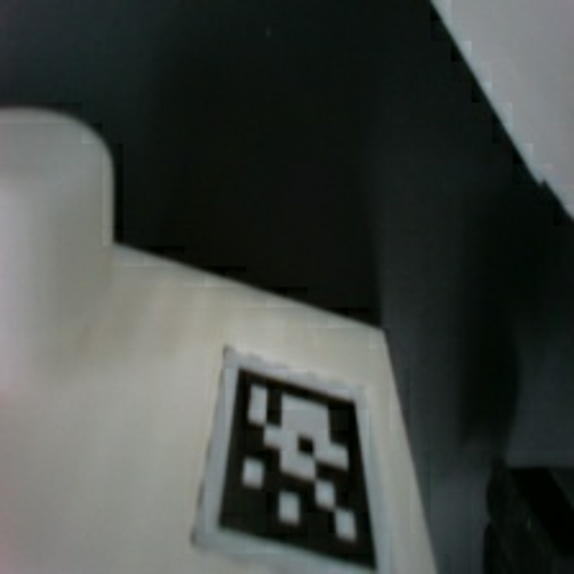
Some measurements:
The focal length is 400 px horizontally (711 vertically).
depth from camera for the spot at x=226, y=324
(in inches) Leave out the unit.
2.9
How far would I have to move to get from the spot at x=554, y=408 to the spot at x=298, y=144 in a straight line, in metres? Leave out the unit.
0.064
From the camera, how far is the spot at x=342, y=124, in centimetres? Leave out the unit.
7.4
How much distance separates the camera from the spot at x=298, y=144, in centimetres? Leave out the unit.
7.5
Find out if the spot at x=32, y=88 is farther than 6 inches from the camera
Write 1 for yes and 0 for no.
0
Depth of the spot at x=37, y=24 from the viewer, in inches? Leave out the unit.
2.8
